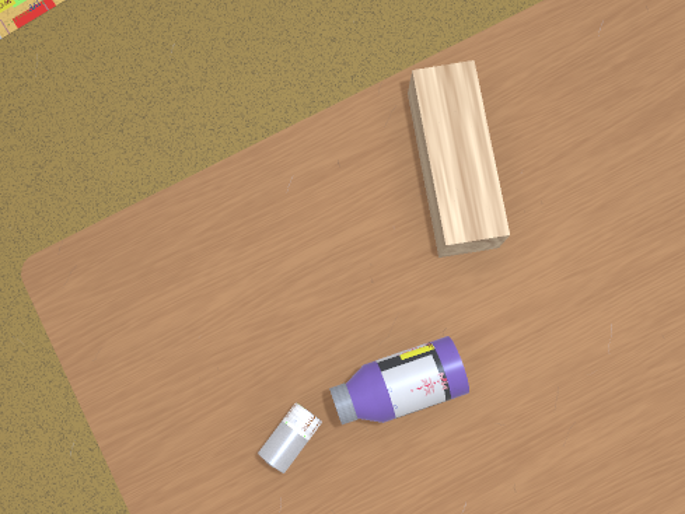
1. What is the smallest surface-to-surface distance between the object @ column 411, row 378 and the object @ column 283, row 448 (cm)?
1.4 cm.
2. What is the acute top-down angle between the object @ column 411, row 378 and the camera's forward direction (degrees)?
71°.
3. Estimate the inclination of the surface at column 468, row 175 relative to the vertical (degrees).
90°.
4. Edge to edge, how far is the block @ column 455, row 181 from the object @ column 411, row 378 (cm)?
6.8 cm.
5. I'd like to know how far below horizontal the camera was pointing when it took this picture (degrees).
78°.
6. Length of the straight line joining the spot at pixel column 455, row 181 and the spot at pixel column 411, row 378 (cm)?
15.9 cm.
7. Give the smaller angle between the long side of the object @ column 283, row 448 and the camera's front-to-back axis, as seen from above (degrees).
36°.
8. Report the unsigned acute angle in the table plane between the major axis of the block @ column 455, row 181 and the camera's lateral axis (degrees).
81°.
